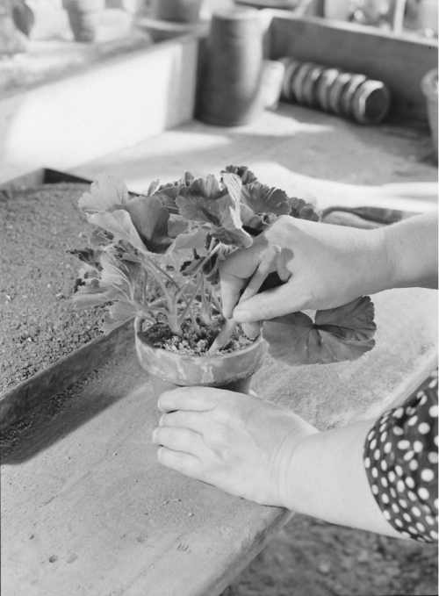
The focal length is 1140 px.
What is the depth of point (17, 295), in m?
1.162
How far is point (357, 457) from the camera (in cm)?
91.4
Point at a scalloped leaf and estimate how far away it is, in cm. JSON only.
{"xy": [322, 334], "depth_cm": 101.3}
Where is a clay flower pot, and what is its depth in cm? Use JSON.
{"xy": [198, 366], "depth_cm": 98.8}
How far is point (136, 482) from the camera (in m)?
0.985
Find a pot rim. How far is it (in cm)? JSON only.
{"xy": [191, 355], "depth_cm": 98.6}
